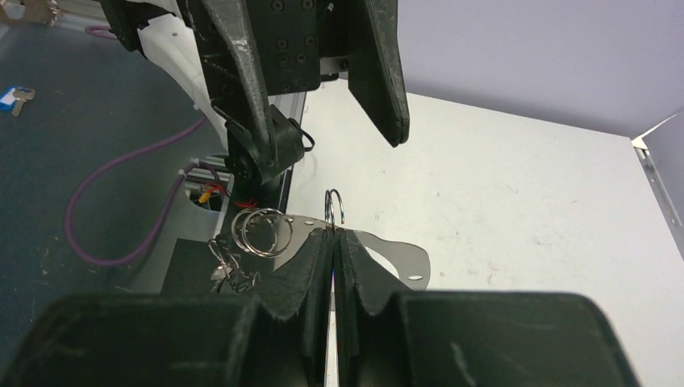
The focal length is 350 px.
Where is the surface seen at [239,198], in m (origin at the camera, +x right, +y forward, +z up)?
(-0.141, 0.498, -0.008)

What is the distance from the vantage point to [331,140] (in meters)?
0.597

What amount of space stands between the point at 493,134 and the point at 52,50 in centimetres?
80.0

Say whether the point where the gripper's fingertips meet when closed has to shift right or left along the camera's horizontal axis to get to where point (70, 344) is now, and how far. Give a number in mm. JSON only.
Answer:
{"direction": "left", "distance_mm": 21}

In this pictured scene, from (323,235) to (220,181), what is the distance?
408 millimetres

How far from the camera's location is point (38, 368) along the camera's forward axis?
0.030 meters

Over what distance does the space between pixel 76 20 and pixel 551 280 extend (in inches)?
36.41

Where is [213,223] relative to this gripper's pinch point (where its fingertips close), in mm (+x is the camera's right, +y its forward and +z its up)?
(-171, 334, -24)

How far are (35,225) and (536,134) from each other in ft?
2.777

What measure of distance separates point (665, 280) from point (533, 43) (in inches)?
18.16

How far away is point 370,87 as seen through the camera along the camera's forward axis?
0.512 ft

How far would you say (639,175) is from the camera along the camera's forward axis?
70.5cm

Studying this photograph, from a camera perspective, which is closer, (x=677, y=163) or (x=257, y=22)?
(x=257, y=22)

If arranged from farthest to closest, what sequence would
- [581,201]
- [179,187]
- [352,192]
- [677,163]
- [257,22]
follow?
1. [677,163]
2. [581,201]
3. [352,192]
4. [179,187]
5. [257,22]

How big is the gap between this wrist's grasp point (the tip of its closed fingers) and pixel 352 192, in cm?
40.6

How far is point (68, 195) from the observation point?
0.466 m

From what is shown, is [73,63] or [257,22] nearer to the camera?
[257,22]

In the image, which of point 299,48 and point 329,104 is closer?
point 299,48

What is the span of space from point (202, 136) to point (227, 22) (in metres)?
0.455

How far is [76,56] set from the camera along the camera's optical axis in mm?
585

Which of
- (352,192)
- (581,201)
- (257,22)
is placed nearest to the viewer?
(257,22)

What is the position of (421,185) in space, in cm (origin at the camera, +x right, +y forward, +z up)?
(13.7, 58.7, 1.3)

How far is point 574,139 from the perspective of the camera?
2.364ft

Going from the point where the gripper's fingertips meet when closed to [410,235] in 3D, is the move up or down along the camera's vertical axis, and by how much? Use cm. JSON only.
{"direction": "down", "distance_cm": 4.7}

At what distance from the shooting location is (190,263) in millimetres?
450

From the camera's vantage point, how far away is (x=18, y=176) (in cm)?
46.7

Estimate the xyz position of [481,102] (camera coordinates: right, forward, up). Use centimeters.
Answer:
(29.7, 72.8, 18.8)
